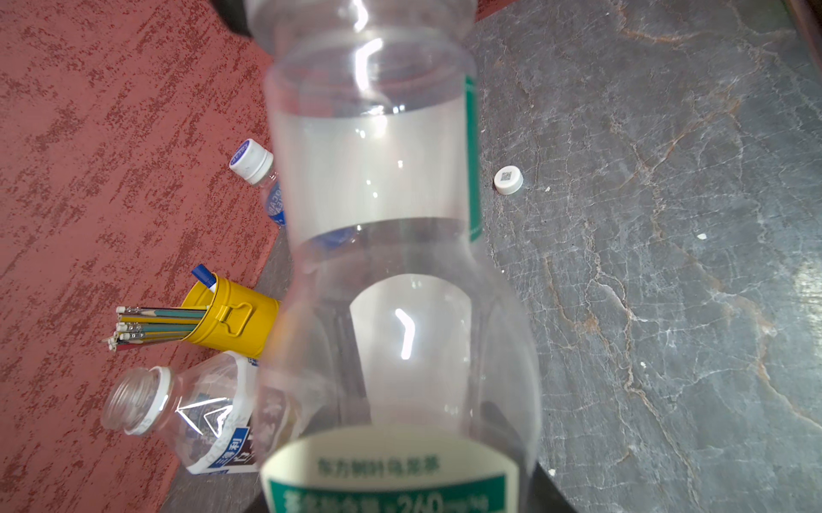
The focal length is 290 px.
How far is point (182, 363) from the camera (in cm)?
49.3
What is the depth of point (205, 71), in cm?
54.9
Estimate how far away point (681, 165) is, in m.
0.245
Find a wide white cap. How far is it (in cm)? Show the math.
Location: (252, 161)
Edges: (241, 176), (263, 147)
Size in the image = √((263 − 241)² + (176 − 147)²) = 36 px
True size ≈ 3.0 cm
Depth = focal length × true size / size in the image = 290 × 3.0 / 36 = 24.2 cm
